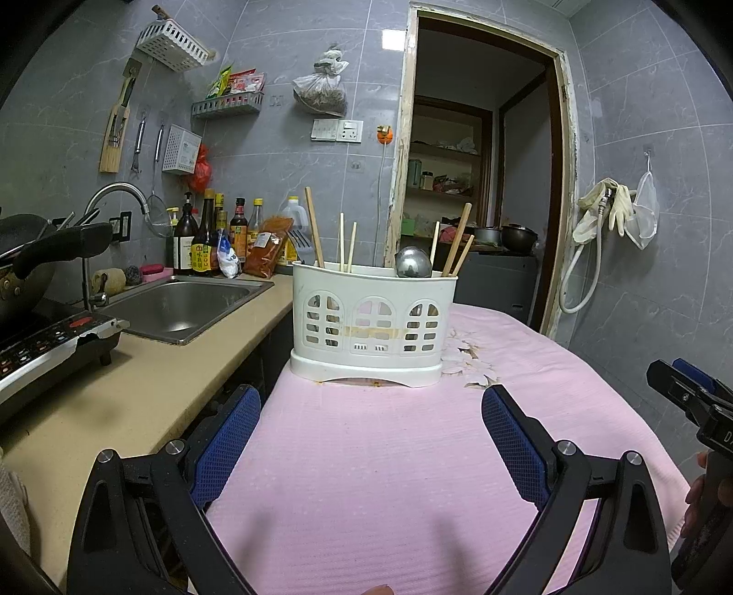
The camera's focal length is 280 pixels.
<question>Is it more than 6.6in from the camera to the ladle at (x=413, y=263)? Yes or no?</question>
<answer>Yes.</answer>
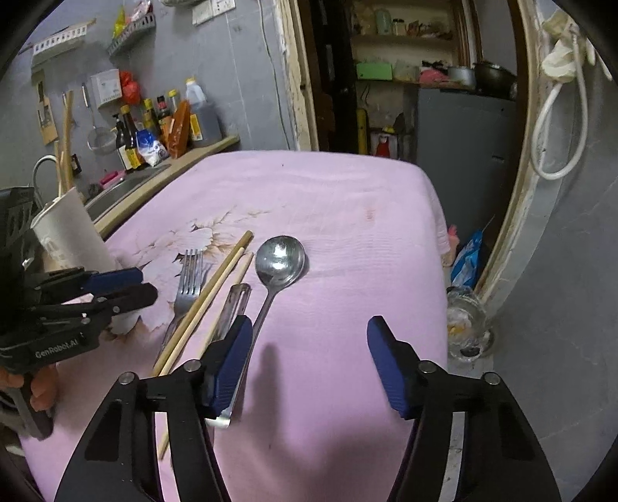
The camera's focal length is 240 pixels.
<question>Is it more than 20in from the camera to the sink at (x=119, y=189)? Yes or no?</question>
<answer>Yes.</answer>
